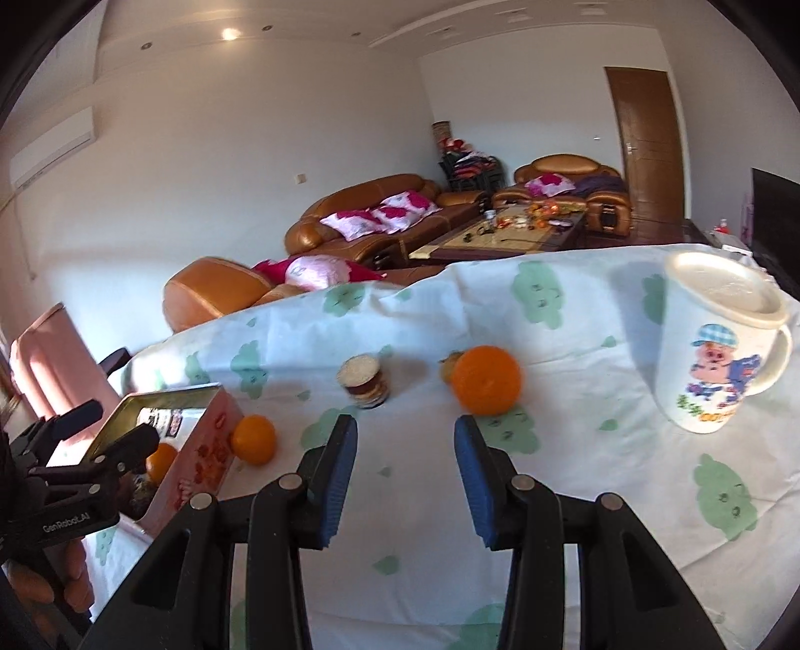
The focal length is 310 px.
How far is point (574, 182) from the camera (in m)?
2.673
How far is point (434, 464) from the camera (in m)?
0.181
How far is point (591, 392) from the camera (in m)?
0.190
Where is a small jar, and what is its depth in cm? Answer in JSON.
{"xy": [359, 375], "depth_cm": 23.1}
